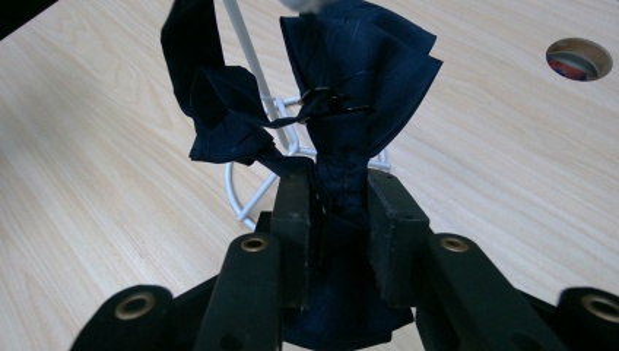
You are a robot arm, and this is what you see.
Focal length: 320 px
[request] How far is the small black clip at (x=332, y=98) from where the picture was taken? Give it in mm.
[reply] Its depth is about 93 millimetres.
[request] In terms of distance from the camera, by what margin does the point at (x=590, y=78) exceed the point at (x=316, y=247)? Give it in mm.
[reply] Depth difference is 177 millimetres.
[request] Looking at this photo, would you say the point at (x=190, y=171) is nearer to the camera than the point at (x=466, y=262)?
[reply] No
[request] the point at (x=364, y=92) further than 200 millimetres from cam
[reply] No
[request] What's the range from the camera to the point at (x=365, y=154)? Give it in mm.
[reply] I'd estimate 96 millimetres.
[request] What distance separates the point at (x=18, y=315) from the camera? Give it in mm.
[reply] It's 252 millimetres away.
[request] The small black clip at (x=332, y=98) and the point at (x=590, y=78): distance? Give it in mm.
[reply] approx 300 millimetres
